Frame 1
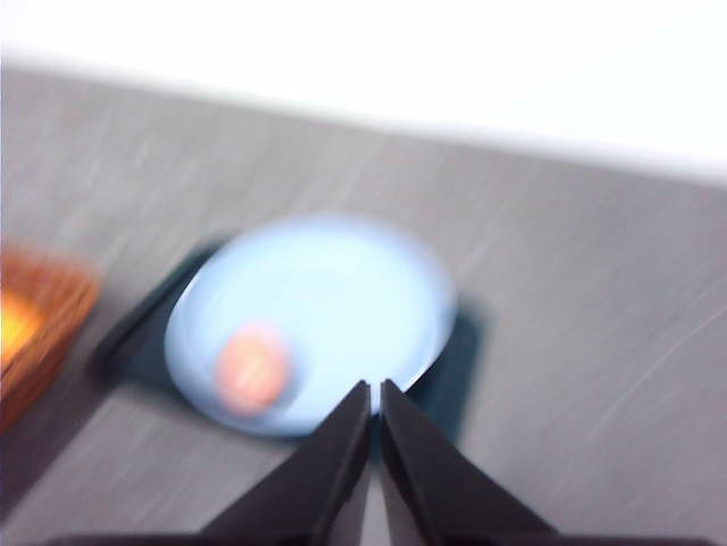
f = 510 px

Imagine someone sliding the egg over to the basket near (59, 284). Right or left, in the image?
left
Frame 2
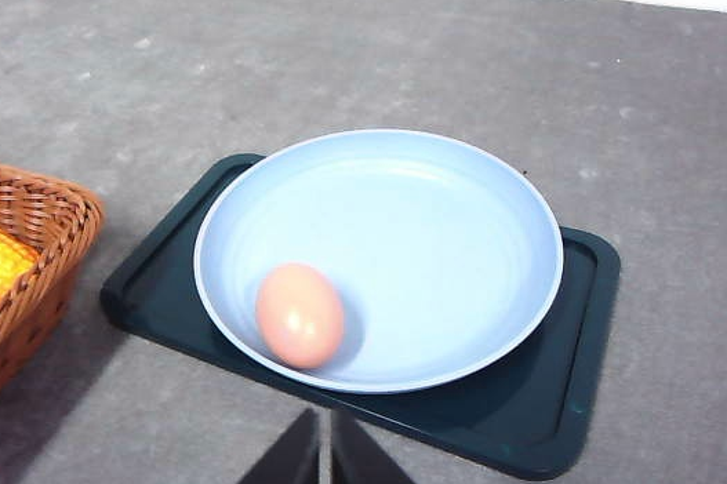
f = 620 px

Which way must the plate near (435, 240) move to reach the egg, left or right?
left
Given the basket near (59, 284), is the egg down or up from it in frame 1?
down
